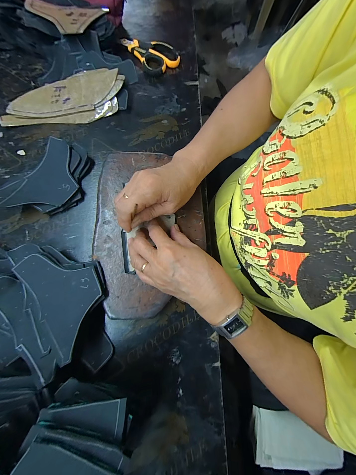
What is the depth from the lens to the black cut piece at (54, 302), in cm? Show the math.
Opposite edges: (20, 262), (69, 362)
Actual size parallel to the image plane ≈ 15.1 cm
Size in the image = sqrt((69 - 20)^2 + (362 - 262)^2) = 111 px
Focal length ≈ 170 px
Distance from the camera = focal length * actual size / size in the image = 170 * 15.1 / 111 = 23.1 cm
